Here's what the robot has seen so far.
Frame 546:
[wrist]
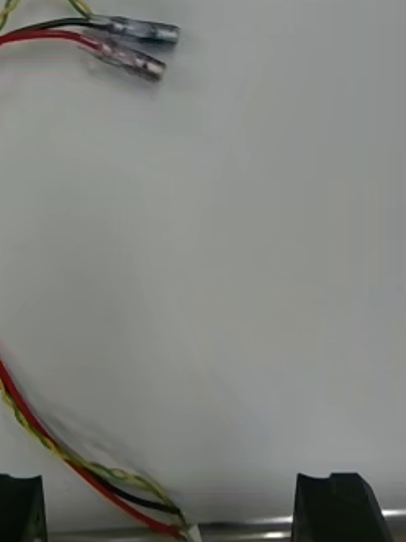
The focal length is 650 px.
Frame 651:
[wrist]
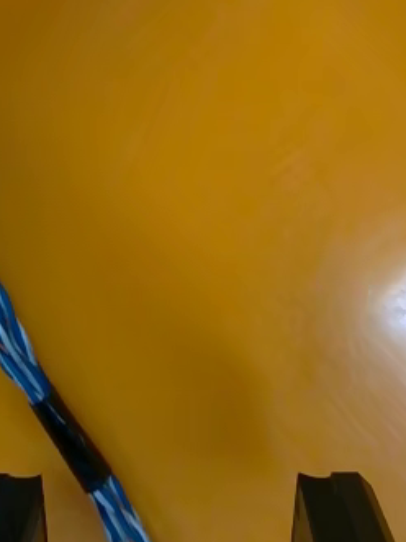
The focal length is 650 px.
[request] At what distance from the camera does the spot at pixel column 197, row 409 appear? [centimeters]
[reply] Somewhere near 12.3 centimeters.
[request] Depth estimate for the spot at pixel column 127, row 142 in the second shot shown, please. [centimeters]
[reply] Estimated at 11.1 centimeters.
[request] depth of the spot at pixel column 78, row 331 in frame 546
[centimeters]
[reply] I'd estimate 19.1 centimeters.
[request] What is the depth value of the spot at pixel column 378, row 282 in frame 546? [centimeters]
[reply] About 18.7 centimeters.
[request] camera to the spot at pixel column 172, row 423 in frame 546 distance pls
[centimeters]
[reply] Approximately 20.3 centimeters.
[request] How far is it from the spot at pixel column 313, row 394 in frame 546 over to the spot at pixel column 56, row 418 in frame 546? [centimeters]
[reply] 7.8 centimeters
